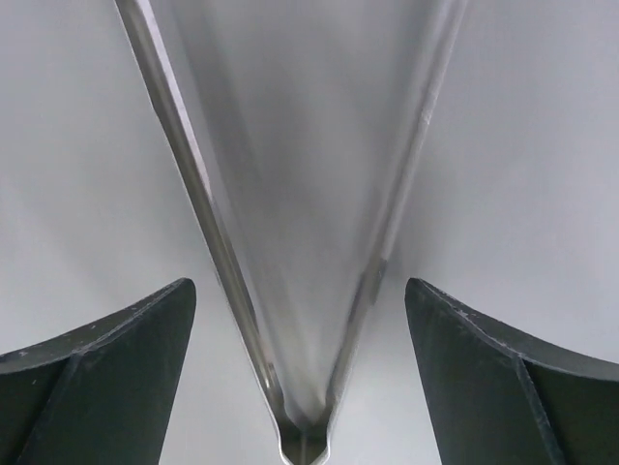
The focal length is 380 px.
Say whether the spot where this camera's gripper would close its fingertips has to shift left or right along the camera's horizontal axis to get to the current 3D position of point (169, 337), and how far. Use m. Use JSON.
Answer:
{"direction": "left", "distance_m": 0.041}

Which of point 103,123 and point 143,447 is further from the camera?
point 103,123

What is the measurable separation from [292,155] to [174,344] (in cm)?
7.9

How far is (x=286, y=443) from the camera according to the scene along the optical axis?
188mm

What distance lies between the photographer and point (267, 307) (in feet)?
0.545

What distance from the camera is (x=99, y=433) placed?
0.080 meters

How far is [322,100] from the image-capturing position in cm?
13.7

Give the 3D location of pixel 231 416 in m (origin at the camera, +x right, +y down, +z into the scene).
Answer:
(-0.039, 0.090, 0.187)

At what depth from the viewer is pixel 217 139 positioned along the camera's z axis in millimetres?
145

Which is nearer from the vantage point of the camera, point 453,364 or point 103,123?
point 453,364

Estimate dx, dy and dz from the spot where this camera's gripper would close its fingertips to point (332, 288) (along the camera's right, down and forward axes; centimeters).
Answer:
(1.3, 0.2, 1.1)

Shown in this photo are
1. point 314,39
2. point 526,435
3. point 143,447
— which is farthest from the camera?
point 314,39

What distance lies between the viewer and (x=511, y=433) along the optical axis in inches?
2.94

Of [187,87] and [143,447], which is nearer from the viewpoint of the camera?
[143,447]

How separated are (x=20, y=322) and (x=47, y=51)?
123 mm

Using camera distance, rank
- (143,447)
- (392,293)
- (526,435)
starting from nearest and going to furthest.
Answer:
(526,435) < (143,447) < (392,293)

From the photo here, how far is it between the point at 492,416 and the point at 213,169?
12.1cm

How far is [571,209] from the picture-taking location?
14.3cm

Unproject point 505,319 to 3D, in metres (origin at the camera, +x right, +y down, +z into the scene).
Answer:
(0.083, 0.035, 0.159)

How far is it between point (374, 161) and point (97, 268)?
12.8 centimetres

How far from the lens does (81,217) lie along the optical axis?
0.159 m

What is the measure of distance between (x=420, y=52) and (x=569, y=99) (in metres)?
0.055

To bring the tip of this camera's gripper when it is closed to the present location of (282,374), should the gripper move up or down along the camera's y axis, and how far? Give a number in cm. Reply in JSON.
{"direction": "down", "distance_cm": 4.5}

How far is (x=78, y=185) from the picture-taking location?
0.155 metres

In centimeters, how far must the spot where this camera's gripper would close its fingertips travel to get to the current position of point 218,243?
3.9

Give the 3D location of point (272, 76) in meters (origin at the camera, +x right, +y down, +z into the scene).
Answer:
(-0.013, -0.057, 0.136)
